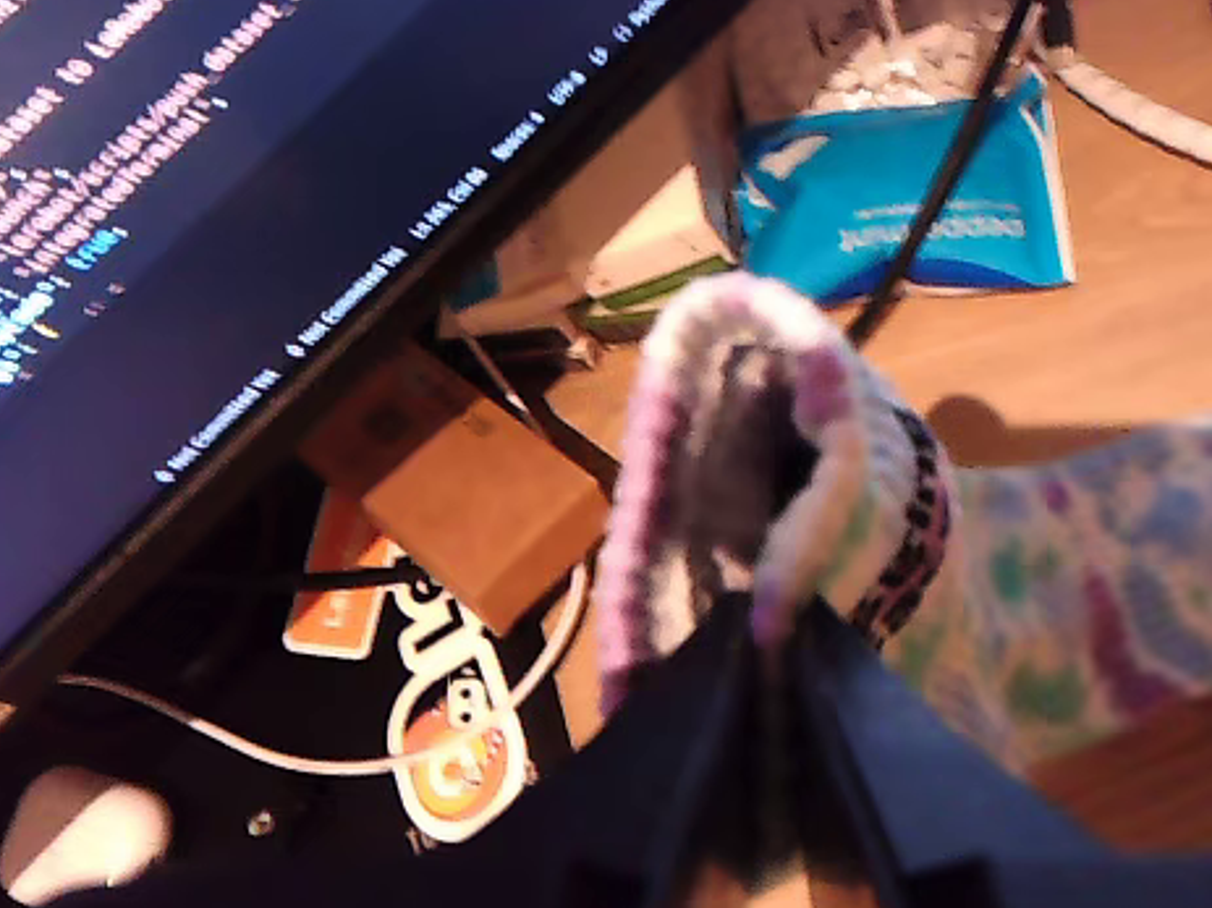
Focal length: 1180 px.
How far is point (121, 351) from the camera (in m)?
0.275
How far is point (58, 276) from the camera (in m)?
0.256
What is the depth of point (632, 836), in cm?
8.2
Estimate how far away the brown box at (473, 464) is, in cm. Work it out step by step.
Actual size: about 5.3 cm
Opposite edges: (402, 546), (515, 418)
Apparent size = sqrt((515 - 402)^2 + (546 - 418)^2) = 171 px
Distance = focal length * actual size / apparent size = 1180 * 5.3 / 171 = 36.6 cm
